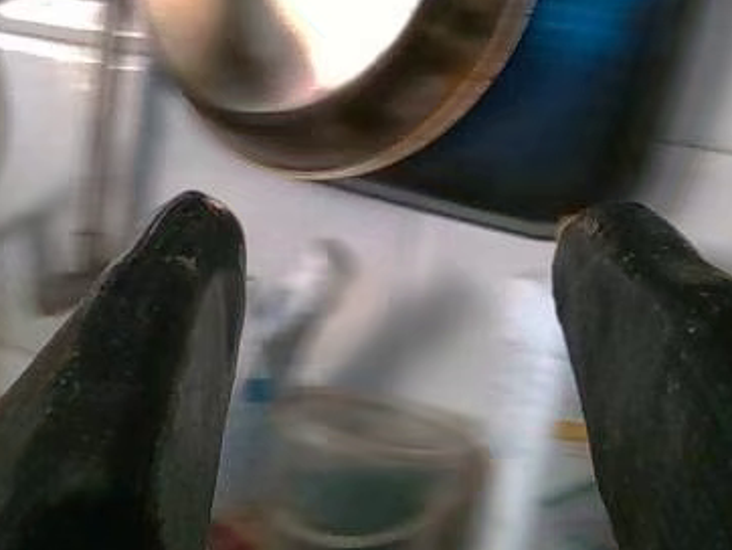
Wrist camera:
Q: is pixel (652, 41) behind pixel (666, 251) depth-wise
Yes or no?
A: Yes.
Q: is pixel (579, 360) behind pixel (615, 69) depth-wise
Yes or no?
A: No.
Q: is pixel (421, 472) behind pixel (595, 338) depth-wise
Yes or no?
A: Yes.
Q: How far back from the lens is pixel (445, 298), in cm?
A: 51.7 cm.
